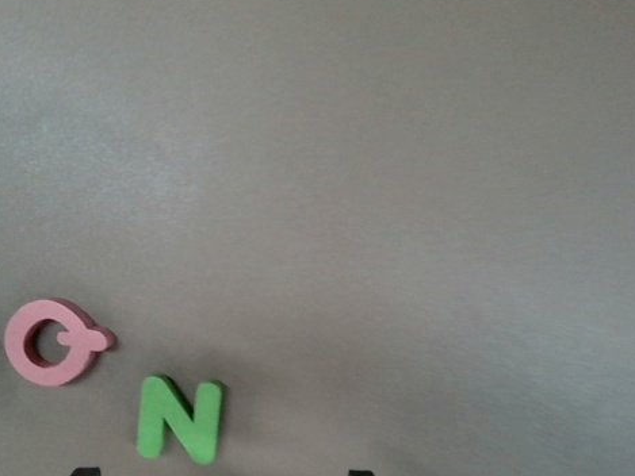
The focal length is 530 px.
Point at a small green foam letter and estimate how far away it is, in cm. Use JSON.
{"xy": [163, 405], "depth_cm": 19.7}
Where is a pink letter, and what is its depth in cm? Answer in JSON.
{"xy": [84, 338], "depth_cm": 19.6}
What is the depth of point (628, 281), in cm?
19.4
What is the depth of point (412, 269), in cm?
19.7
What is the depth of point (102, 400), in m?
0.206
